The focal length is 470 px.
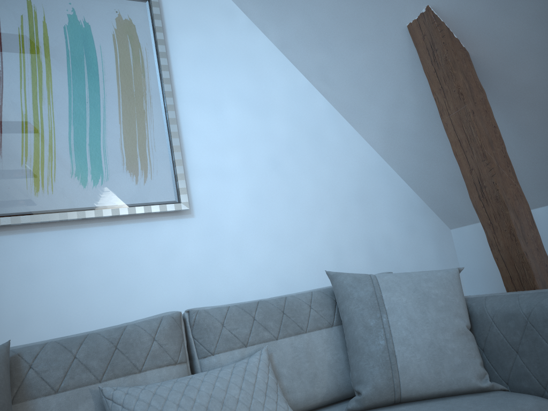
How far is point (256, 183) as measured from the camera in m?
2.54

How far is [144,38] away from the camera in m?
2.41

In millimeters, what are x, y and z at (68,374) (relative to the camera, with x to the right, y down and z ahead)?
(-589, 486, 1362)

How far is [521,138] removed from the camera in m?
2.30

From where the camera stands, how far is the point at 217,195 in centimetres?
242

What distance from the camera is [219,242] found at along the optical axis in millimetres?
2366

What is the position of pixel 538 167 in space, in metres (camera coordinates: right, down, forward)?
(1.32, -0.19, 2.37)

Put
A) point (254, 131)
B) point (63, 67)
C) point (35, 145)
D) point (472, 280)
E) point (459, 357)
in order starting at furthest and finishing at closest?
point (472, 280) > point (254, 131) > point (63, 67) > point (35, 145) > point (459, 357)

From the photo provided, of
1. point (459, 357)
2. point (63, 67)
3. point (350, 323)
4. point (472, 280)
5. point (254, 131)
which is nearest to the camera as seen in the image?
point (459, 357)

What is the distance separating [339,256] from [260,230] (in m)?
0.50

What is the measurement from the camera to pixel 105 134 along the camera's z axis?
2208 millimetres

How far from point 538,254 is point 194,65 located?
1898mm

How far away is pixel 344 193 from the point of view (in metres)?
2.78

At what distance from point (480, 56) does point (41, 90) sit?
6.48ft

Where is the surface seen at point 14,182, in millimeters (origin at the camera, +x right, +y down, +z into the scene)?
(-1089, -98, 1993)

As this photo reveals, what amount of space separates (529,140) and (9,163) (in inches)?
93.2

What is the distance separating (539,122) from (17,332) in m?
2.44

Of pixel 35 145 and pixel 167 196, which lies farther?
pixel 167 196

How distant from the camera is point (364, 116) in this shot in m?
2.81

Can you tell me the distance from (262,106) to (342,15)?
0.64 metres

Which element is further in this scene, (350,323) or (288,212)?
(288,212)

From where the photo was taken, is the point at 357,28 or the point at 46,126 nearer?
the point at 46,126

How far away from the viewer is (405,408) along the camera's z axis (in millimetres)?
1492
